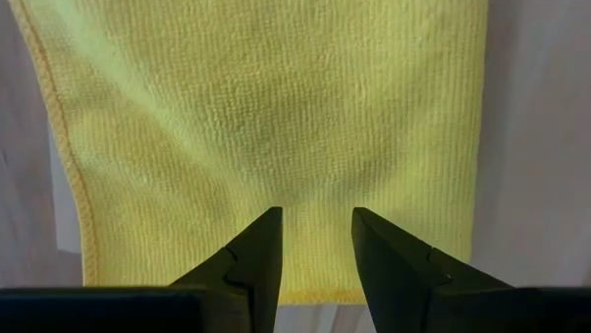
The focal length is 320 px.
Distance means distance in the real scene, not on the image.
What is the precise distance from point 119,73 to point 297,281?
11.0cm

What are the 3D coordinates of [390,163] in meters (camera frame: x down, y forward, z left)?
(-0.001, 0.123, -0.037)

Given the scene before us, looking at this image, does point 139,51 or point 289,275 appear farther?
point 289,275

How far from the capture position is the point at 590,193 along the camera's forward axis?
13.0 centimetres

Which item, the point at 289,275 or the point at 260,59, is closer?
the point at 260,59

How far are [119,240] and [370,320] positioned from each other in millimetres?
124

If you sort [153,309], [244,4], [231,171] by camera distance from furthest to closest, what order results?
1. [231,171]
2. [244,4]
3. [153,309]

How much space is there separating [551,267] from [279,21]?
158 mm

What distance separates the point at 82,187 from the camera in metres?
0.129

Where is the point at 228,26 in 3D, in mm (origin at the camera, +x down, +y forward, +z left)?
(-47, 106, 22)

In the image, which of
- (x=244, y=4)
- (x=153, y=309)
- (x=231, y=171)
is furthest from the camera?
(x=231, y=171)

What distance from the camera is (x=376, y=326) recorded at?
8.6cm

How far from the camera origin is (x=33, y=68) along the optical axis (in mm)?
118

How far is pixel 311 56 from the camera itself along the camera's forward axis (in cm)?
11.1

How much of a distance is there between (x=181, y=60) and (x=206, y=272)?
78mm

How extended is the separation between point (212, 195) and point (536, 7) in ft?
0.446

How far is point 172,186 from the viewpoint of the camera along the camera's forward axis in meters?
0.129

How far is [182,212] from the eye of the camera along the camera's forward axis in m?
0.133

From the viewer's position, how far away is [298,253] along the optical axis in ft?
0.451

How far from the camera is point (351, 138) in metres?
0.120

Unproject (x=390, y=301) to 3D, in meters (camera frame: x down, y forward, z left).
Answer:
(0.032, 0.076, -0.023)

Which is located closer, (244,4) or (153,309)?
(153,309)

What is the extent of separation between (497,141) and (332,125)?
0.066 m
